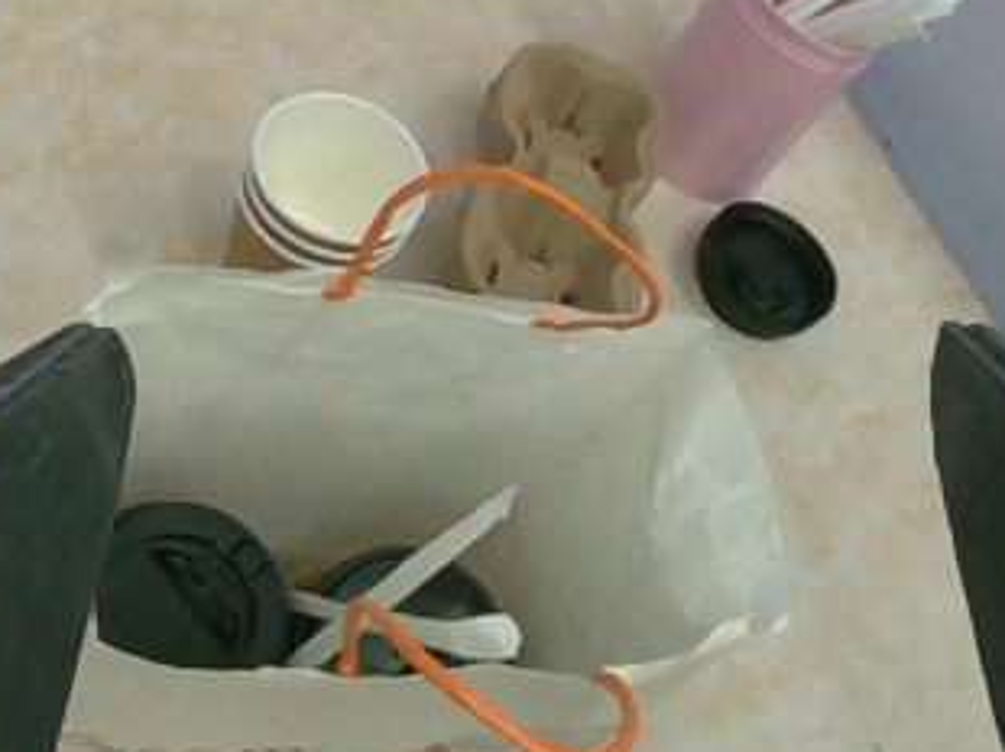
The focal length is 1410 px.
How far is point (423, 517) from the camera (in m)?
0.584
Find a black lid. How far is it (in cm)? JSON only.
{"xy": [763, 270], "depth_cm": 89.9}
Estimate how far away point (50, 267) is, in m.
0.712
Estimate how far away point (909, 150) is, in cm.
111.8
